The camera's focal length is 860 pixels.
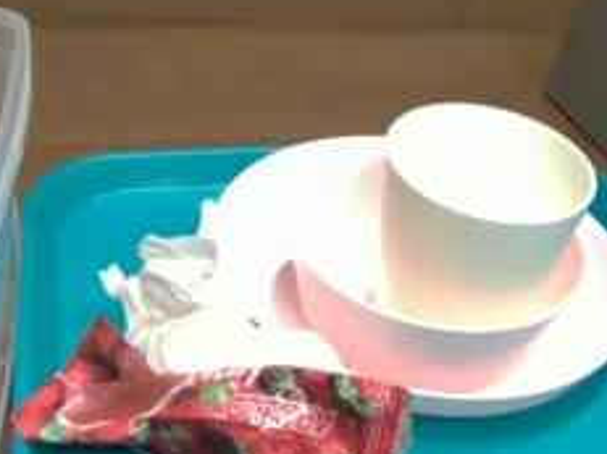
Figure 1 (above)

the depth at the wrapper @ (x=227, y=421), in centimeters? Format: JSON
{"value_cm": 25.4}
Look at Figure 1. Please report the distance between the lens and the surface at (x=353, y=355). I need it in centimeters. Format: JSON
{"value_cm": 31.5}
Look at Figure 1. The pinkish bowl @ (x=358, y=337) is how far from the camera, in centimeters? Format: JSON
{"value_cm": 31.0}
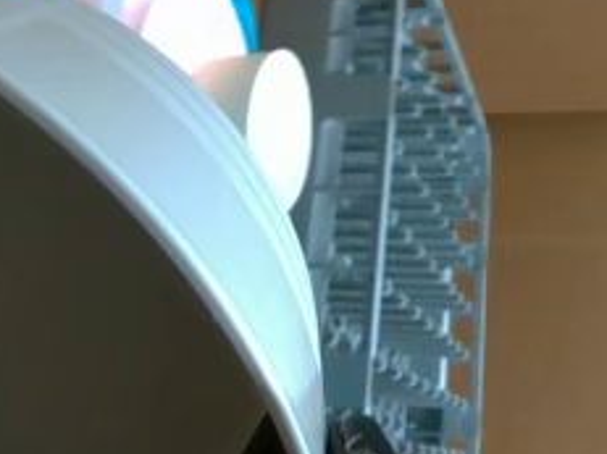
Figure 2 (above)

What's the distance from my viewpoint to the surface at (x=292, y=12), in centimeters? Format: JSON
{"value_cm": 62.0}
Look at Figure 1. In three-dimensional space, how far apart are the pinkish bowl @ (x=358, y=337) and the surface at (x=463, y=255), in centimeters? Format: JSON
{"value_cm": 4.9}
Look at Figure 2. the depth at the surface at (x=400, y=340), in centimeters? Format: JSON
{"value_cm": 78.0}
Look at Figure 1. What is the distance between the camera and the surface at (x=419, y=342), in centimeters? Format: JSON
{"value_cm": 29.8}
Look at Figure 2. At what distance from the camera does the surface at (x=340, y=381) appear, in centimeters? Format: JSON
{"value_cm": 54.3}
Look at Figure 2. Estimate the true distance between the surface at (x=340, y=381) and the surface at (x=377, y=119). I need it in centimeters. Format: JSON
{"value_cm": 17.7}
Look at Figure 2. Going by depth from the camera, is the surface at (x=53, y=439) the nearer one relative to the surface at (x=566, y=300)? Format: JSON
{"value": true}
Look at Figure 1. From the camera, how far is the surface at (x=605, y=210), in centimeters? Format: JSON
{"value_cm": 44.7}
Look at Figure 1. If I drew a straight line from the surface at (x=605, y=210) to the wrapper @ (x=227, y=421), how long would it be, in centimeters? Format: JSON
{"value_cm": 27.2}
